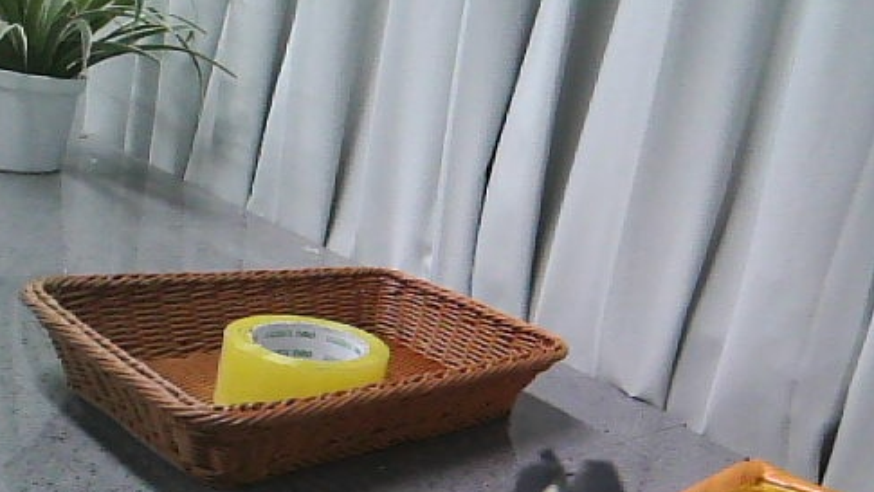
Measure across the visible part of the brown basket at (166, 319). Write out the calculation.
True size ≈ 32.1 cm
Edge pixels: (70, 382), (545, 368)
Size in pixels = sqrt((545 - 70)^2 + (382 - 368)^2) = 475 px
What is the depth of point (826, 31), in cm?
68.8
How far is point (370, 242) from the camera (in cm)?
110.1
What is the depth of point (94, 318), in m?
0.621
